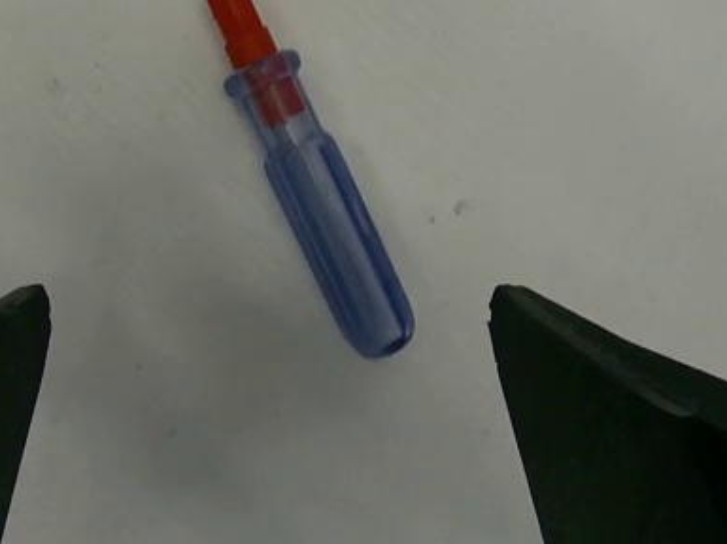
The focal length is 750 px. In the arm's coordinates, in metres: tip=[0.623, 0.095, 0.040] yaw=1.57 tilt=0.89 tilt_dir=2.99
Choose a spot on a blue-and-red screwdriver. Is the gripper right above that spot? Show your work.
Blue-and-red screwdriver: pixel (320, 199)
Going straight down, the gripper lands at: (235, 280)
Offset right in the picture ≈ 0.021 m
Offset up in the picture ≈ 0.022 m
Picture right, in the arm's axes = (cos(yaw), sin(yaw)) = (cos(1.57), sin(1.57)) = (0.001, 1.000)
Picture up, in the arm's axes = (-sin(yaw), cos(yaw)) = (-1.000, 0.001)
Move = offset right × picture right + offset up × picture up = 0.021 × (0.001, 1.000) + 0.022 × (-1.000, 0.001) = (-0.022, 0.021) m
New position = tip + move = (0.623, 0.095) + (-0.022, 0.021) = (0.601, 0.116) m
Length of the move = √((-0.022)² + 0.021²) = 0.030 m
Lined up (within 0.02 m)? 0.030 ≥ 0.02, so no
